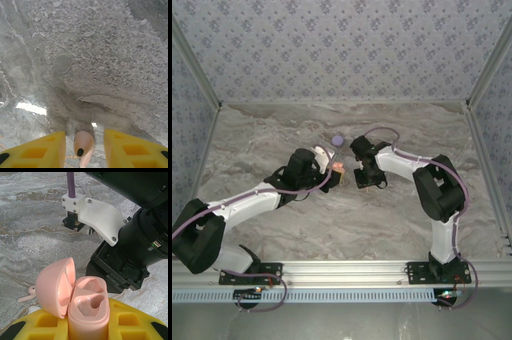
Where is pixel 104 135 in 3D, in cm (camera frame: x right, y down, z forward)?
(1.3, 3.3, 9.2)

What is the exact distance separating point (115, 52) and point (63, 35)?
0.03 meters

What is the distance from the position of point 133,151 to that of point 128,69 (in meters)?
0.04

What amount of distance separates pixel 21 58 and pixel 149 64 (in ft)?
0.25

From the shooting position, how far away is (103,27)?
0.08m

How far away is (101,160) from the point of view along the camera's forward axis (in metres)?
0.11

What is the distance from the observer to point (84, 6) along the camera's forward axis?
0.245 feet

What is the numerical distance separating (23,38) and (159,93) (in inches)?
3.45

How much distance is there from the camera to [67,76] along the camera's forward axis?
0.286 feet

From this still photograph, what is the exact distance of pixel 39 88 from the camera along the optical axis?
9.0 centimetres

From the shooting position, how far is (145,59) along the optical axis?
0.08m

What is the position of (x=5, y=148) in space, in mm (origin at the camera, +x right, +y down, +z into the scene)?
(-59, 49, 107)

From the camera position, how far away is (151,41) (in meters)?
0.08

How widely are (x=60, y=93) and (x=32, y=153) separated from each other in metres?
0.04

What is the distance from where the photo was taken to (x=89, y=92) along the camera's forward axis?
0.09 metres

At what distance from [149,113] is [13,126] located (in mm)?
94

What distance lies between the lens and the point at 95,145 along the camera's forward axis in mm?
101

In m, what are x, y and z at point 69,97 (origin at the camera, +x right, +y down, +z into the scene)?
(-0.009, 0.009, 0.091)
